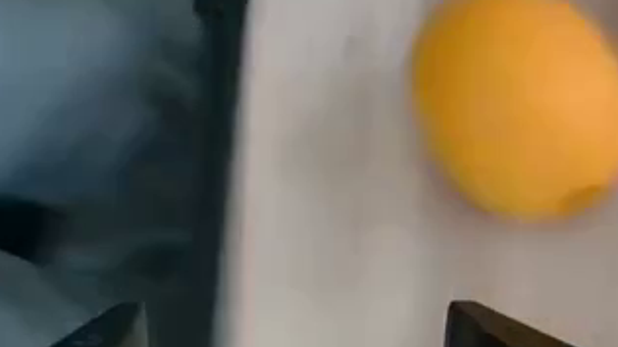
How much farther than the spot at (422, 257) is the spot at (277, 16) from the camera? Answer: Around 1.4 inches, I think.
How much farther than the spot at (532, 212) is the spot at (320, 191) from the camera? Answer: Around 1.8 inches, I think.
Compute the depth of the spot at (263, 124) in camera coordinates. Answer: I'd estimate 10.0 inches.
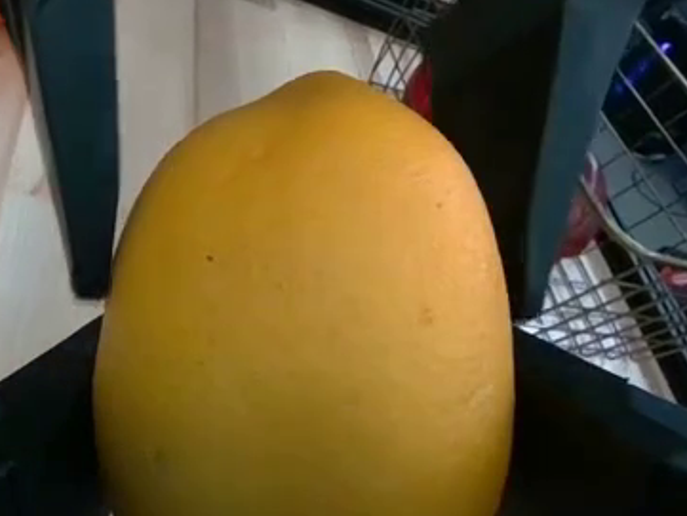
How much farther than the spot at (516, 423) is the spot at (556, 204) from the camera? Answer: Around 0.8 inches, I think.
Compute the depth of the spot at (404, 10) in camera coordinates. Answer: I'd estimate 22.8 inches.
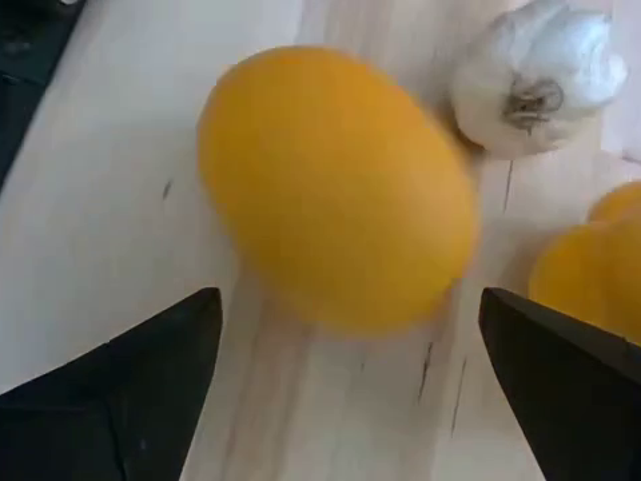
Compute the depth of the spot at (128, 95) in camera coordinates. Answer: I'd estimate 5.4 inches.
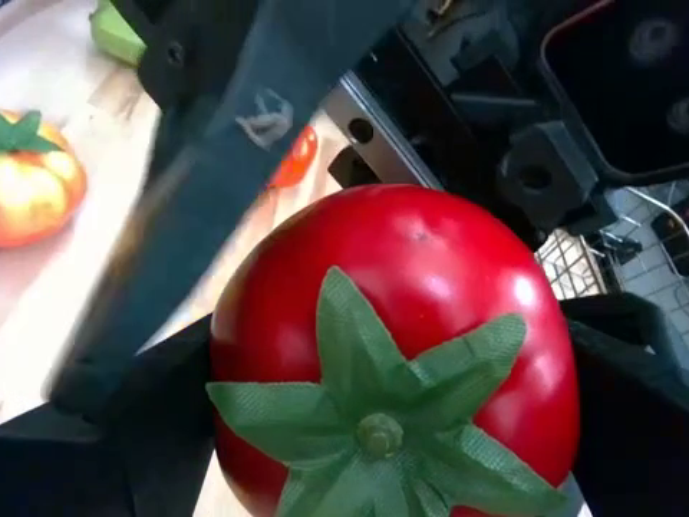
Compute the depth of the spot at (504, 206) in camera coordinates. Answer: I'd estimate 4.7 inches.
